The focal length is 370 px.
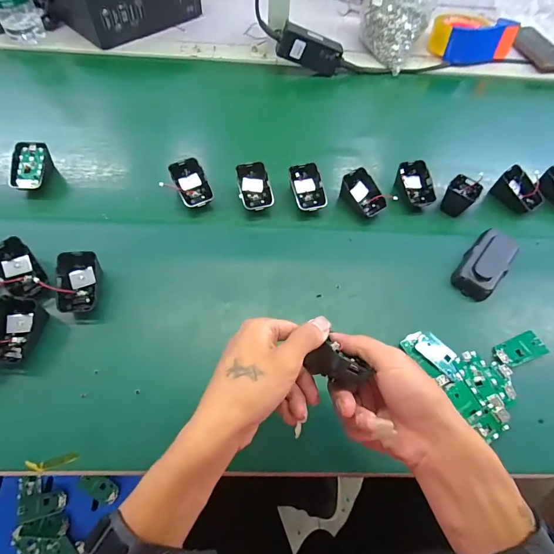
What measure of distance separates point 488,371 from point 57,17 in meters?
0.975

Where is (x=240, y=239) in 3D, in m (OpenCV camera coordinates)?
(-0.050, -0.051, 0.504)

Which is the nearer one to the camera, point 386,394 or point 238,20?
point 386,394

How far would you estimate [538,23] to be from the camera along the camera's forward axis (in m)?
0.829

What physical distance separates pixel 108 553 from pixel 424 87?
3.060ft

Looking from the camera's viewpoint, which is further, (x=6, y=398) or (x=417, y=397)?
(x=6, y=398)

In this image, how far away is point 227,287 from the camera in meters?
0.462

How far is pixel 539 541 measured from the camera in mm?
253

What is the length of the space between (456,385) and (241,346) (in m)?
0.271

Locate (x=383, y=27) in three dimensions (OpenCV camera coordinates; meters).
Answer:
(0.201, -0.471, 0.695)

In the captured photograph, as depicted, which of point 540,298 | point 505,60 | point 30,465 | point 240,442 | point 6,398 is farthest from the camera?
point 505,60

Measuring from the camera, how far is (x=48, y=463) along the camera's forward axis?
14.09 inches

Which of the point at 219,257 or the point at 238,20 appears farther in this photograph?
the point at 238,20

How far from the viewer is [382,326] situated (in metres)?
0.450

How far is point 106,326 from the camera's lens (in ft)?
1.417

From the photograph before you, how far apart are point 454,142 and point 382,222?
1.694ft

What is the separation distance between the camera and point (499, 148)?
871 mm

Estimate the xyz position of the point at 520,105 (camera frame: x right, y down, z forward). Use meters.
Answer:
(0.538, -0.378, 0.812)

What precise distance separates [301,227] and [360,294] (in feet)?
0.430

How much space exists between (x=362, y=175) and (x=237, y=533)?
0.552 metres

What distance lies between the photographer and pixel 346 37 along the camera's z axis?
790 mm

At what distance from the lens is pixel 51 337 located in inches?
16.71

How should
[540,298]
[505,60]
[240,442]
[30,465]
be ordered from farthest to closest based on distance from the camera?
[505,60] > [540,298] > [30,465] > [240,442]
